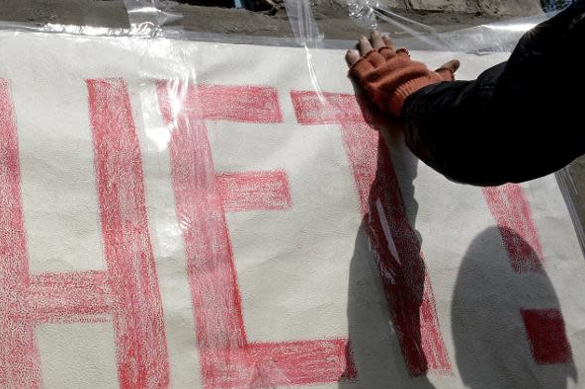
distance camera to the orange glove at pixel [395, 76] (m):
1.62
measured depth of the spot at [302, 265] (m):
1.55
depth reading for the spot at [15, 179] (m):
1.49
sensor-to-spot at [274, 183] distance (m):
1.59
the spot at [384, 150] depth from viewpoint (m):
1.67
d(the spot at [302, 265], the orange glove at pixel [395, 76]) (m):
0.31
